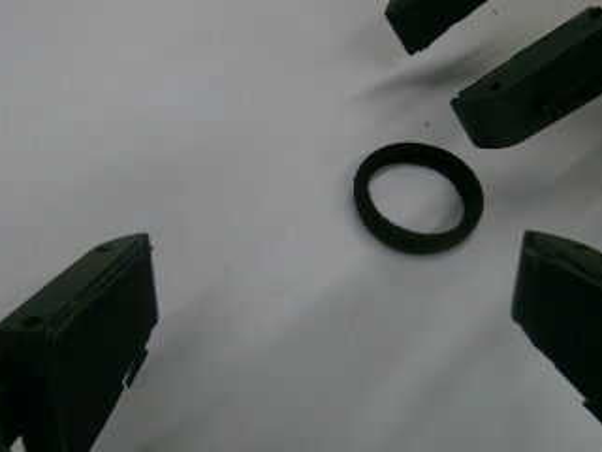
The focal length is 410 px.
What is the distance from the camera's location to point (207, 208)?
0.14 metres

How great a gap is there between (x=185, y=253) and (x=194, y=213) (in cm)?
1.5

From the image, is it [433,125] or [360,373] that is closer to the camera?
[360,373]

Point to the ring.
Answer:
(416,198)

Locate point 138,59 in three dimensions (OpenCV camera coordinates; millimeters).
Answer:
(-69, -71, 171)

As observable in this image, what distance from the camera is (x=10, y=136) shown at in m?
0.14

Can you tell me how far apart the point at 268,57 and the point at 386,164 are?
0.07 m

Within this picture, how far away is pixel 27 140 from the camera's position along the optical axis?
0.467ft

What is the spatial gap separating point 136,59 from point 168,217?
0.08 m

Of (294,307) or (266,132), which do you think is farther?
(266,132)

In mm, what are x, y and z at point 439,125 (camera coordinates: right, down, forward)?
(57, -42, 170)

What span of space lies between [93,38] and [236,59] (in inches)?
2.48

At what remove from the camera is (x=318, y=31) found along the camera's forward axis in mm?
195

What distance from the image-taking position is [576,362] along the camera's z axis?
7.3 cm

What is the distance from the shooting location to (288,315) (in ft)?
0.39

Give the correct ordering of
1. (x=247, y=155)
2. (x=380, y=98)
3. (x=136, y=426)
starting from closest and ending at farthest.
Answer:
1. (x=136, y=426)
2. (x=247, y=155)
3. (x=380, y=98)

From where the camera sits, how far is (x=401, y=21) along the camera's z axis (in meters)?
0.16

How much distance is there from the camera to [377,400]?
0.11m
